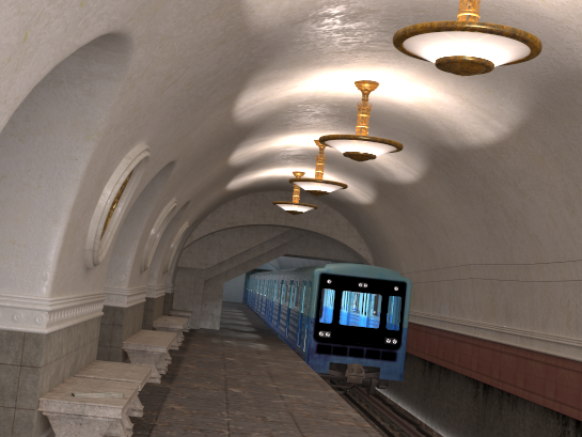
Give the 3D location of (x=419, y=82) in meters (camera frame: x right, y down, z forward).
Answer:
(1.48, -1.57, 10.91)

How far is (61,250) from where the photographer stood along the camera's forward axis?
693 cm

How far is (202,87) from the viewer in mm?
8721

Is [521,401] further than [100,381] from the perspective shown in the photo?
Yes

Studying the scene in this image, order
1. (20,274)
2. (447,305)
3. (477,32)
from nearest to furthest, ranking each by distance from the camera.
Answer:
(477,32), (20,274), (447,305)

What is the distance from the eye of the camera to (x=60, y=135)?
658 centimetres

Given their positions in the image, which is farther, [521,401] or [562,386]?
[521,401]

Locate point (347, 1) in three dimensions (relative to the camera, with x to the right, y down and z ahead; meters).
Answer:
(0.47, -1.81, 7.88)

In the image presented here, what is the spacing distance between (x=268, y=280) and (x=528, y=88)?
3004cm

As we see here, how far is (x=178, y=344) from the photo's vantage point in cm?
2001

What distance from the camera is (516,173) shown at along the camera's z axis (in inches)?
469

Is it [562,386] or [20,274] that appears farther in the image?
[562,386]

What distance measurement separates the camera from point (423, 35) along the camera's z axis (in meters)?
6.26

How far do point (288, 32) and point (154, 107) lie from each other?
1494mm

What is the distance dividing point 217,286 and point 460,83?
18227mm

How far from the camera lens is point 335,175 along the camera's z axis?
66.6ft

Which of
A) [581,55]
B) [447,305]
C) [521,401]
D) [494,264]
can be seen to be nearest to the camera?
[581,55]

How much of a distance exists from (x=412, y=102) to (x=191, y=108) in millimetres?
3651

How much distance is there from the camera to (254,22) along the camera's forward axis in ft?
24.8

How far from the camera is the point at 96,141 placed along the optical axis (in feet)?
21.8

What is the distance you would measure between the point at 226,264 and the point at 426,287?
8.66 m

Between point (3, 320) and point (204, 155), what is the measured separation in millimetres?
6817

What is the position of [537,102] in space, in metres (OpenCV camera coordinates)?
(2.50, -1.18, 9.65)
